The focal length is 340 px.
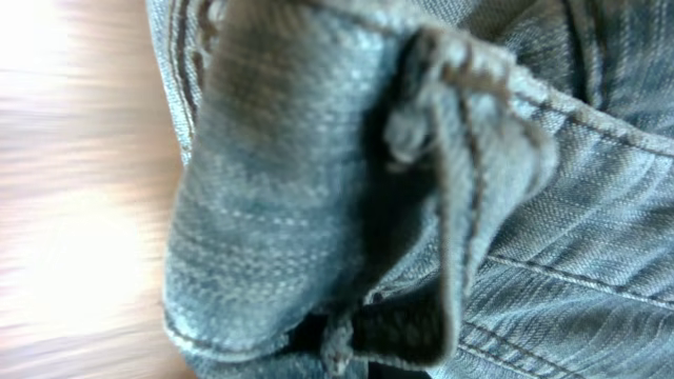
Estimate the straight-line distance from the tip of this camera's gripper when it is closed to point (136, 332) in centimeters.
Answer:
5.5

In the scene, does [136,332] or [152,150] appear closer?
[152,150]

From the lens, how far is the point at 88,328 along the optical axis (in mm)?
88

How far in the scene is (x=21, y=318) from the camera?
0.081 meters

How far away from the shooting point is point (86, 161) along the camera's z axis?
0.068 metres

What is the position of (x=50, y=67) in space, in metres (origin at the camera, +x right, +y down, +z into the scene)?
(-0.051, -0.022, 0.059)

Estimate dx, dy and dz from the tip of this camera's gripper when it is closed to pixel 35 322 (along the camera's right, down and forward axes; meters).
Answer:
(-0.073, -0.001, -0.012)

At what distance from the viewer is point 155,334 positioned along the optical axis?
95mm

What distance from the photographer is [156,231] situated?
80mm

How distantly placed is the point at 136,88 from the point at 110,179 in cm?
2.1

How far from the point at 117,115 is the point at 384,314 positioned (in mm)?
68

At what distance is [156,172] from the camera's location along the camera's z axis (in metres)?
0.073

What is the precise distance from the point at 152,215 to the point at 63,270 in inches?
0.96

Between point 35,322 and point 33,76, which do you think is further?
point 35,322

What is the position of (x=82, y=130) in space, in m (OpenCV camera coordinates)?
(-0.049, -0.012, 0.065)

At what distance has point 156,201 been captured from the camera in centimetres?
7.7

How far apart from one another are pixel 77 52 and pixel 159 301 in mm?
62

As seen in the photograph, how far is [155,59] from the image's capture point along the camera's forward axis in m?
0.064

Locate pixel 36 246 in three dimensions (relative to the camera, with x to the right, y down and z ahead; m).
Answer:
(-0.066, 0.012, 0.074)

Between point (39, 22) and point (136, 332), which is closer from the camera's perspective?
point (39, 22)

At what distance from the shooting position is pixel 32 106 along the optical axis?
6.1 centimetres
